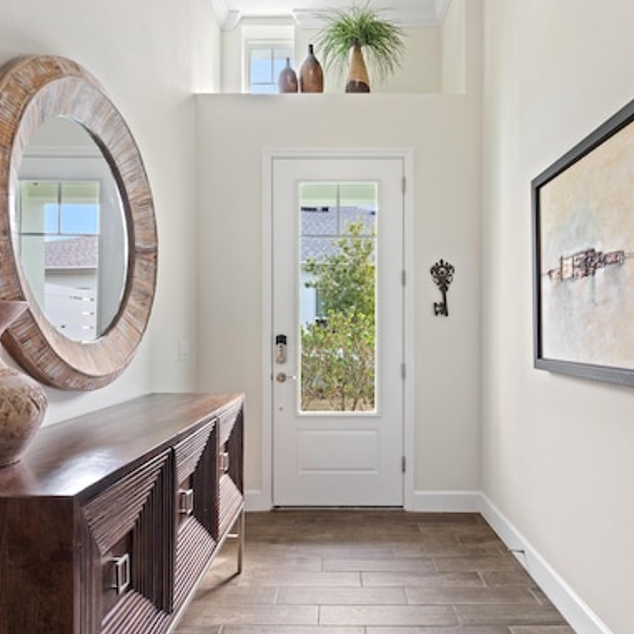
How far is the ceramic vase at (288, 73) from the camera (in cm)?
357.2
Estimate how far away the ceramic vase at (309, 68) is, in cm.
356.1
